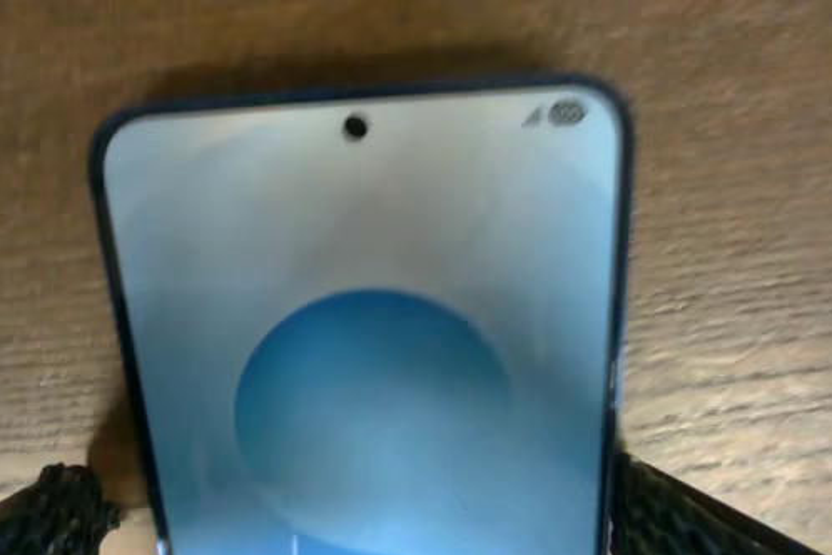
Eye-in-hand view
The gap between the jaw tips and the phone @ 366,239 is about 0.046 meters.
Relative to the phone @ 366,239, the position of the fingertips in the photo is lower.
